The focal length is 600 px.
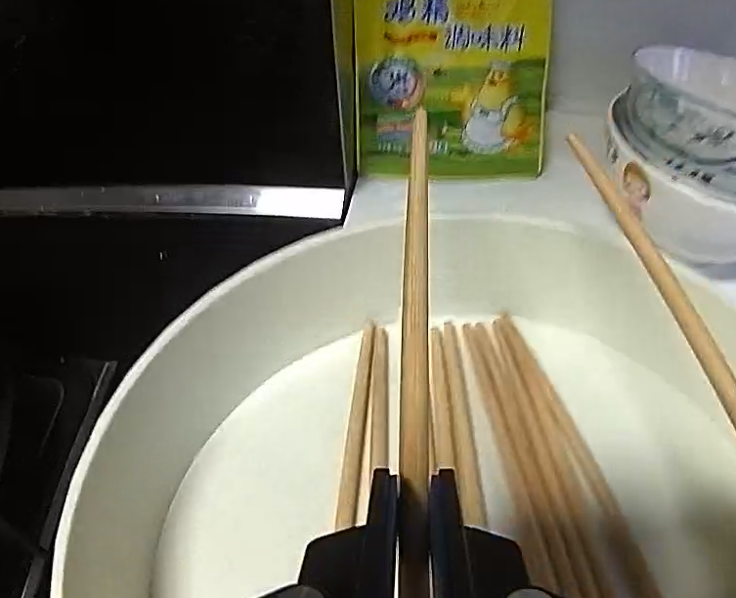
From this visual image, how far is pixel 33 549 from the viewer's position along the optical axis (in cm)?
22.4

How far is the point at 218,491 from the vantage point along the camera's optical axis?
23.3 cm

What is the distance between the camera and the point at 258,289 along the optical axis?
24.1 centimetres

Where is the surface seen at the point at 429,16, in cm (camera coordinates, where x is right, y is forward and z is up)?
(3.6, 34.3, 17.7)

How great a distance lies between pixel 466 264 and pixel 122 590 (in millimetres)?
198

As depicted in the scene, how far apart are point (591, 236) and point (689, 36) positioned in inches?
8.18

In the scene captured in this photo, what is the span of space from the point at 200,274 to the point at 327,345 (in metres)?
0.120

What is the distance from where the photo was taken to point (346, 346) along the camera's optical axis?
277 mm

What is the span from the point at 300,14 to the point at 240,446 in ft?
0.727

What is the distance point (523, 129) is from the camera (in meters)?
0.377

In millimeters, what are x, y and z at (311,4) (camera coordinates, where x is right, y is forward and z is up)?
(-32, 291, 157)

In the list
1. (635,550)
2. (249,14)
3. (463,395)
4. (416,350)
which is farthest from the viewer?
(249,14)

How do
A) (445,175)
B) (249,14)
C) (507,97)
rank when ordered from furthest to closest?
(445,175) → (507,97) → (249,14)

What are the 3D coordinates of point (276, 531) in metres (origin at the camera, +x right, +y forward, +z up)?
(-0.037, 0.222, -0.091)

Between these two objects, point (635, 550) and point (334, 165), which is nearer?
point (635, 550)

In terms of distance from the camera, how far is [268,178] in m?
0.383

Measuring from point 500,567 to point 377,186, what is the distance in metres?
0.338

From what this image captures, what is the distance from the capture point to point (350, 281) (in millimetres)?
263

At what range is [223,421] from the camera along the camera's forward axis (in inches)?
10.01

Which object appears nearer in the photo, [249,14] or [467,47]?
[249,14]

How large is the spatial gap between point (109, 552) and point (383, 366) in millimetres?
142

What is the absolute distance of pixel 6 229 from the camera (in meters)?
0.403

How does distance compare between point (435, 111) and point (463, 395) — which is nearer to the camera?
point (463, 395)
